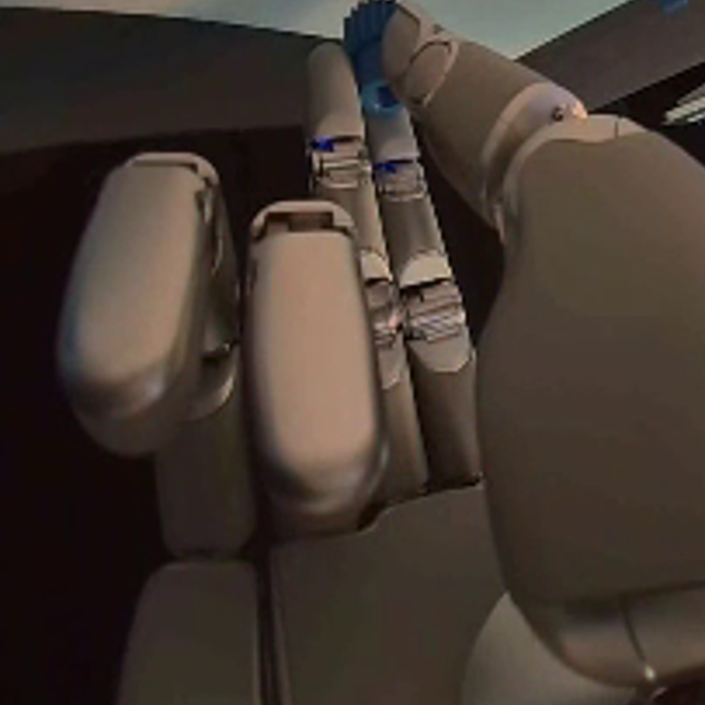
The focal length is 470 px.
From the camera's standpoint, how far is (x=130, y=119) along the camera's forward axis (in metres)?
0.191

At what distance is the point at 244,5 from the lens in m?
0.125

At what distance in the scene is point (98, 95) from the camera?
0.528ft

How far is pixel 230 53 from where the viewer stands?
165 mm

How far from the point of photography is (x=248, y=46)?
164 millimetres
